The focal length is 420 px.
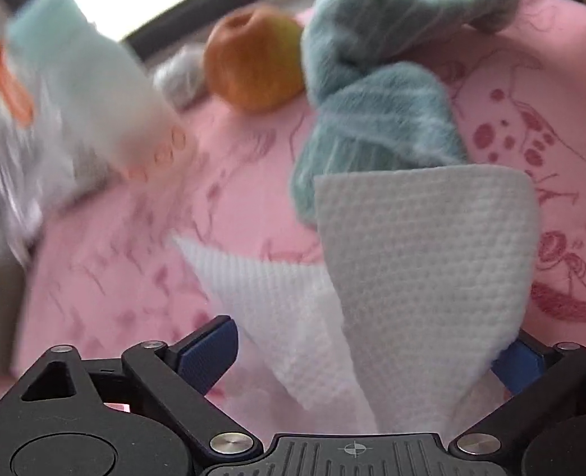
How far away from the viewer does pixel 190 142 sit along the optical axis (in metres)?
0.297

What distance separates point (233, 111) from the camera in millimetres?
312

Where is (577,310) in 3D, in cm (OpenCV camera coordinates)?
(11.3, 3.0, 13.8)

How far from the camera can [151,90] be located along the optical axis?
0.256 metres

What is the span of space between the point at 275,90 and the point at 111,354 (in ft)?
0.660

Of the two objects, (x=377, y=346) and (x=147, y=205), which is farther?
(x=147, y=205)

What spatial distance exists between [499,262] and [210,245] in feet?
0.577

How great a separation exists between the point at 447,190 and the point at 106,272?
0.807ft

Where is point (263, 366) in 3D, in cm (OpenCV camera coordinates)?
(-1.4, 5.5, 17.5)

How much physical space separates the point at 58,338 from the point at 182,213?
0.139 meters

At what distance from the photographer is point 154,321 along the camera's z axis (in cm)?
23.6

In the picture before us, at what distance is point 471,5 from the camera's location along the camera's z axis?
0.205 m

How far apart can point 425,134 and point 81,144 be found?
0.779 feet

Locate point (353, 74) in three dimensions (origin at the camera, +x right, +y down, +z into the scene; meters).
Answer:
(0.028, -0.080, 0.193)

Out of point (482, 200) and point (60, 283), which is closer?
point (482, 200)

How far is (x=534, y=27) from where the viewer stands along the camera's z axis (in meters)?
0.234

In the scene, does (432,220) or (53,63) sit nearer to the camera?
(432,220)

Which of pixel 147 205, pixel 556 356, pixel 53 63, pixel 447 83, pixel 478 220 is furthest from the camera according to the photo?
pixel 147 205

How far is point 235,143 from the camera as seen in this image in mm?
288

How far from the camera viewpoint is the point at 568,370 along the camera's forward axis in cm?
7.0

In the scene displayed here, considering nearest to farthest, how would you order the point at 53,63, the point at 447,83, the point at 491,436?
the point at 491,436
the point at 53,63
the point at 447,83

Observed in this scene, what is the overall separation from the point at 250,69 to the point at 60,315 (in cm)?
22.7

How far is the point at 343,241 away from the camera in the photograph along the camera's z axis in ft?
0.391
